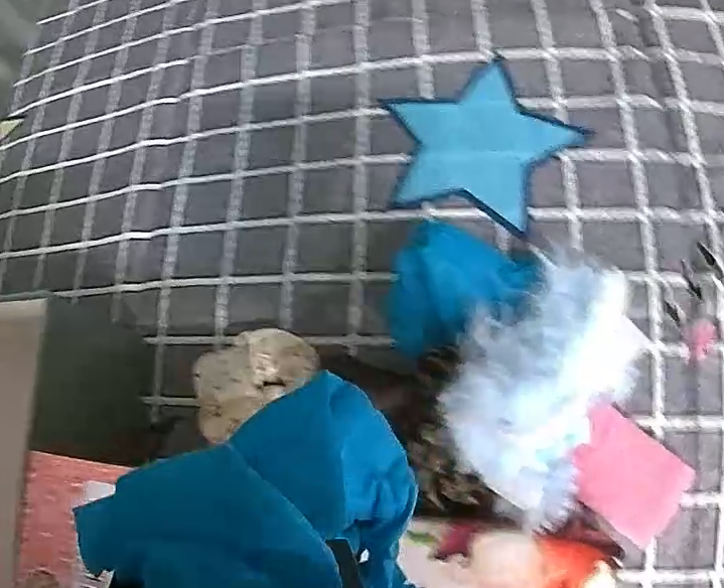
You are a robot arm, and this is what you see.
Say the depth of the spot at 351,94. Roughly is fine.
41 cm
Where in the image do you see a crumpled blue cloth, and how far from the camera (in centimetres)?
251,576, 9 cm
